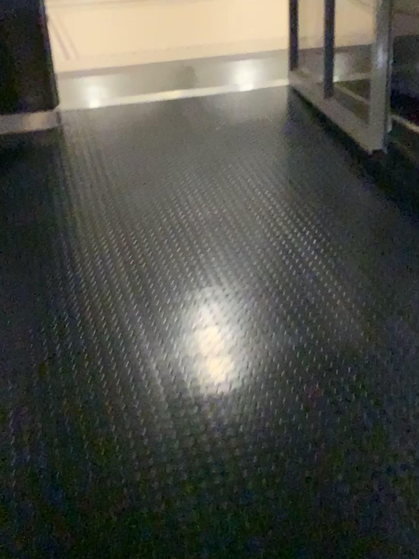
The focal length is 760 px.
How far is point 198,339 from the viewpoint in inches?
88.0

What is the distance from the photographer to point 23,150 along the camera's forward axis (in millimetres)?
3447

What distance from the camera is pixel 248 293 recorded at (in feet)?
7.97

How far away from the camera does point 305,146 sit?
3.49m

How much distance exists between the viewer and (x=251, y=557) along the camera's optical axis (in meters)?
1.59

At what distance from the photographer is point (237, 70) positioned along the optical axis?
14.7 feet

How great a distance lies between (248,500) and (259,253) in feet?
3.56

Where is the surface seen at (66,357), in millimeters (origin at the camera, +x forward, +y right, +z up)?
(2178, -402, -216)

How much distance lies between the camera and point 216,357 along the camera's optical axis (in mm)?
2159

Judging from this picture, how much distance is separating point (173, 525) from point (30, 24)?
269 centimetres

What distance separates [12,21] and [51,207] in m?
1.13

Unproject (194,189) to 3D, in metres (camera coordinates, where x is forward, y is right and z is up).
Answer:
(3.10, -0.06, 0.37)

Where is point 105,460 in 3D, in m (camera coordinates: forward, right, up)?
(1.83, -0.24, -0.42)

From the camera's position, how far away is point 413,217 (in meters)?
2.83

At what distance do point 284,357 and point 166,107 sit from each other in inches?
98.2

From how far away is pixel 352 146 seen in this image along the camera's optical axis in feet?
11.3

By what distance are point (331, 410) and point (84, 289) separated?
3.09ft
